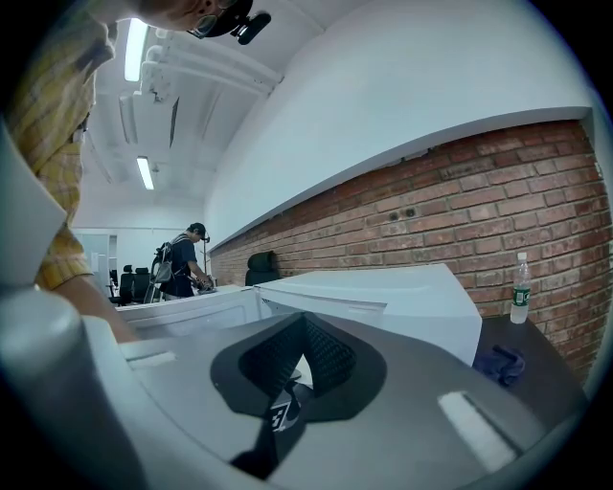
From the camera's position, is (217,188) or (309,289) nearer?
(309,289)

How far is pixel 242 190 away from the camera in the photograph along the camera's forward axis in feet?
4.643

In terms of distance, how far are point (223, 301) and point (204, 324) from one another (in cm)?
6.9

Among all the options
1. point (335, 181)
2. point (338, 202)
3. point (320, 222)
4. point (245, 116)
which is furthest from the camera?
point (245, 116)

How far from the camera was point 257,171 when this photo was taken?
118.6cm

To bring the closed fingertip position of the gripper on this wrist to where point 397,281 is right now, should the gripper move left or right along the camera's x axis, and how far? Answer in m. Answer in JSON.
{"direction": "right", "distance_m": 0.177}

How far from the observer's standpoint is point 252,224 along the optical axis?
1319mm

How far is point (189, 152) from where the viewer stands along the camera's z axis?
204.6 centimetres

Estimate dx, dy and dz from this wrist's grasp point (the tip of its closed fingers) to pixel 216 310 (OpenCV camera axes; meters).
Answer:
(-0.201, 0.105, 0.179)

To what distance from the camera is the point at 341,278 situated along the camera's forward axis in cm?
36.1

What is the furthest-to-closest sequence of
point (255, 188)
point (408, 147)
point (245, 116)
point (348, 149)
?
1. point (245, 116)
2. point (255, 188)
3. point (348, 149)
4. point (408, 147)

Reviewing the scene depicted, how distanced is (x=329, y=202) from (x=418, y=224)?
0.475 m

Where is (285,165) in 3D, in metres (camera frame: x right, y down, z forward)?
(-0.139, -0.511, 0.883)

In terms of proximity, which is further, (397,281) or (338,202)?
(338,202)

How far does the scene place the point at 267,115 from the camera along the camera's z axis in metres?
1.110

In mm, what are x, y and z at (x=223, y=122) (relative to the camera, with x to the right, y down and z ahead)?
(-1251, -1814, 1619)

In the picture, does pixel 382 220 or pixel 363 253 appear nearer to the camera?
pixel 382 220

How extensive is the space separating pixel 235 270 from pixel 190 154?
8.018 feet

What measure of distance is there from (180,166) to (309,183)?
345.0 centimetres

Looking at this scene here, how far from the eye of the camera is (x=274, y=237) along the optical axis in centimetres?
122.2

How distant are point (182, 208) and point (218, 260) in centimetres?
246.1

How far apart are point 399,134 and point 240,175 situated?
1.588 m

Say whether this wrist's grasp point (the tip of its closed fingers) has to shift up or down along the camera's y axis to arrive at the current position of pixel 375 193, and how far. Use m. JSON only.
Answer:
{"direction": "up", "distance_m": 0.280}

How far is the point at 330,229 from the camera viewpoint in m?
0.804

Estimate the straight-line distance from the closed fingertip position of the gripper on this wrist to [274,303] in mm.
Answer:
323

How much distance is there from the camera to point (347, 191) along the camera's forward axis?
72.3 cm

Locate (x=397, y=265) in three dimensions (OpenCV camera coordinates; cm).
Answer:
(38.8, 9.9, 55.4)
